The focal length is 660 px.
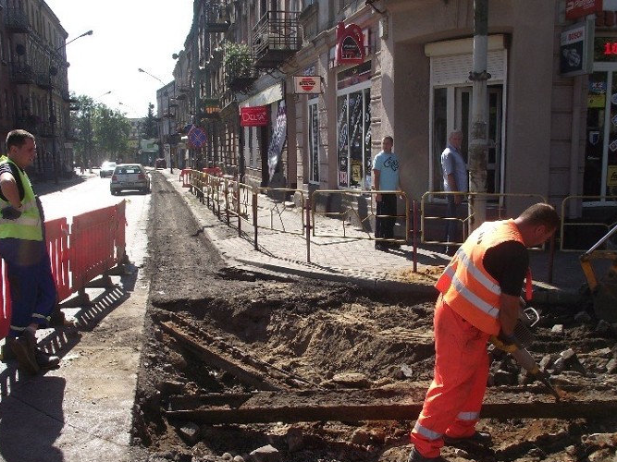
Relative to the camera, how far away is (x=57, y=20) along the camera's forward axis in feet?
230

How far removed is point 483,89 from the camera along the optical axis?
8.56 m

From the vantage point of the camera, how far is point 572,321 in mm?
7155

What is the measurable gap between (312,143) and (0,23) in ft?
118

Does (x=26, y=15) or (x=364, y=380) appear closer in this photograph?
(x=364, y=380)

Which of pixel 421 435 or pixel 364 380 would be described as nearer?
pixel 421 435

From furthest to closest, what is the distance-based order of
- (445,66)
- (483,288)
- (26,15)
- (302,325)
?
1. (26,15)
2. (445,66)
3. (302,325)
4. (483,288)

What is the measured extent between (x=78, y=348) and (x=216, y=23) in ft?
106

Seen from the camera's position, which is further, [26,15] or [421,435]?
[26,15]

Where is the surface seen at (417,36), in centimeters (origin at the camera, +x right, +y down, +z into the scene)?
(195, -348, 1187)

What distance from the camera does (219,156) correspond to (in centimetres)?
4252

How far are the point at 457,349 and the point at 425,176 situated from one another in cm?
871

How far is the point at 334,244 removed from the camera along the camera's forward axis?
11871 mm

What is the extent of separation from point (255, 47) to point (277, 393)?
18717 millimetres

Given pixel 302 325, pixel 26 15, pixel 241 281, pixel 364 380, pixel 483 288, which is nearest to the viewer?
pixel 483 288

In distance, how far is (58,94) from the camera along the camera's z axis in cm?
6835

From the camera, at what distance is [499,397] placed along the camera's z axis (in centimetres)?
502

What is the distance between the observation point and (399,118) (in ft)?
40.7

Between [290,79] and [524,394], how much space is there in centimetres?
1698

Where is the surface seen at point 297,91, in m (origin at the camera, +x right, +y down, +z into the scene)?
(-0.28, -3.49, 16.58)

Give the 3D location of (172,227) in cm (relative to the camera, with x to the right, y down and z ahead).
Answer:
(-347, -8, 1664)

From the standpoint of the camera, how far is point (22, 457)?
3861 mm

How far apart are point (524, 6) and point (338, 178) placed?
6.96 meters
